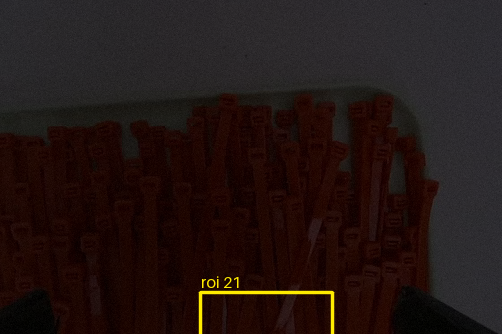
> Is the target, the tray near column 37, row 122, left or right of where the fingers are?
left
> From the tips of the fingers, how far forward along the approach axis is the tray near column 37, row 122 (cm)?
about 11.6 centimeters
